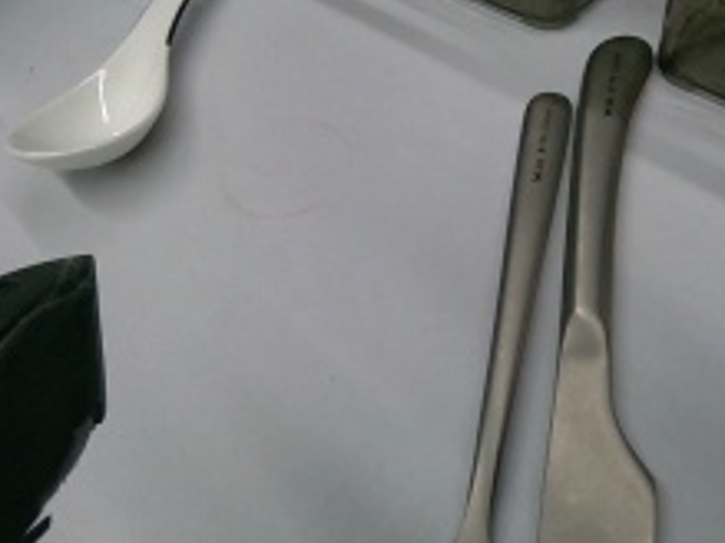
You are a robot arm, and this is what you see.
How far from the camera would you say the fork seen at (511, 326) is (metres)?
The depth is 0.167 m.
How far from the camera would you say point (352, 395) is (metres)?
The depth is 0.165 m.
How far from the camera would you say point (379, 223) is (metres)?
The depth is 0.193 m.
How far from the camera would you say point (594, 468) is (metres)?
The depth is 0.145 m.
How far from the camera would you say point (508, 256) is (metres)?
The depth is 0.178 m.
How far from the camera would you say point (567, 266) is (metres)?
The depth is 0.173 m.
